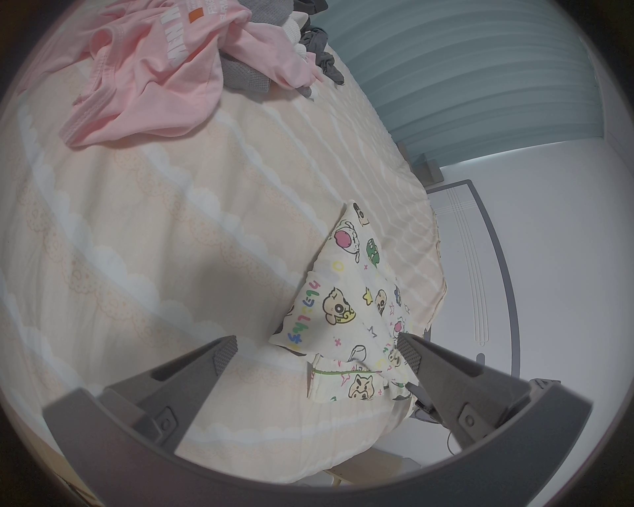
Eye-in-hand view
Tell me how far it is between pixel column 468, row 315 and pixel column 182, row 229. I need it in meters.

1.002 m or so.

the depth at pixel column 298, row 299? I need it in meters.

It's 0.155 m away.

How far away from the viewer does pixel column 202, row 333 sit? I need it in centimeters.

Somewhere near 9.7 cm.

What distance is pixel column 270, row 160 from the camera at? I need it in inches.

6.7 in or so.

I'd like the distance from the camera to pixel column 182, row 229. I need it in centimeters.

Pixel column 182, row 229 sits about 10.0 cm away.

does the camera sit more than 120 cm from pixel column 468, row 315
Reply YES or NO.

NO

